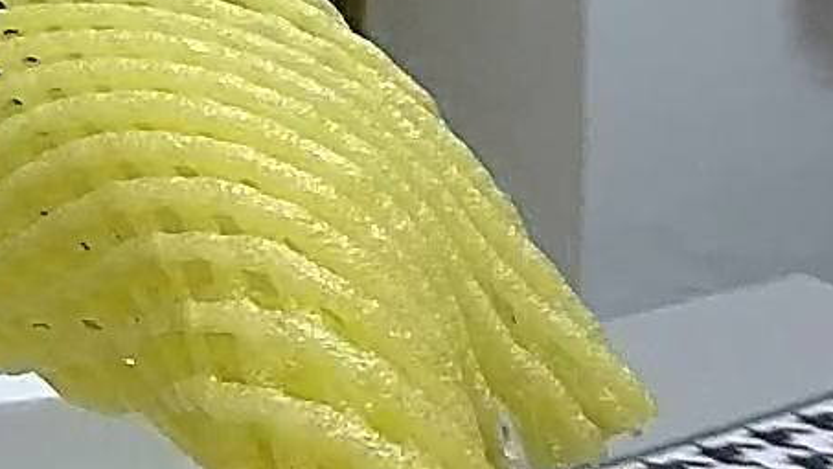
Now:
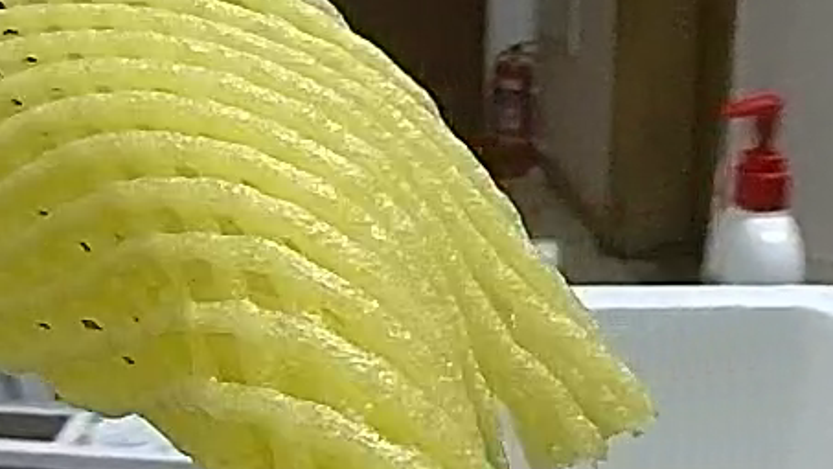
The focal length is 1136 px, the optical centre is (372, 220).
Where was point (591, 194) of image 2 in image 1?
hidden
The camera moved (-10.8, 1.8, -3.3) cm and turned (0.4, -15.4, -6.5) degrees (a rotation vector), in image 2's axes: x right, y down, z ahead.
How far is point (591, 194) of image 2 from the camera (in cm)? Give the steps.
Match in image 1: hidden, so can't triangulate
Estimated depth ≈ 335.7 cm
